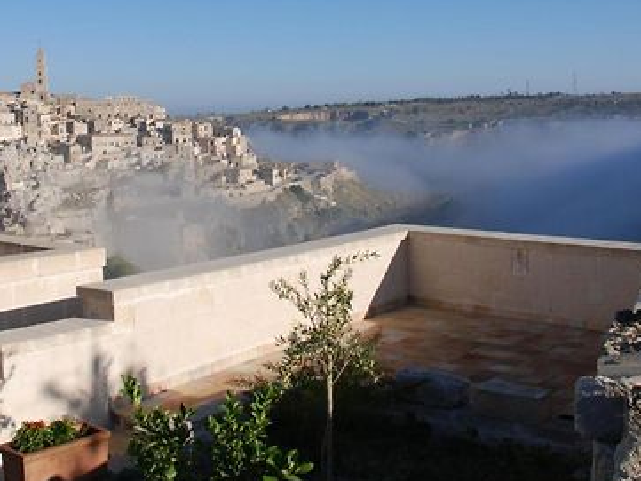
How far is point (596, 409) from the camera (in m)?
2.914
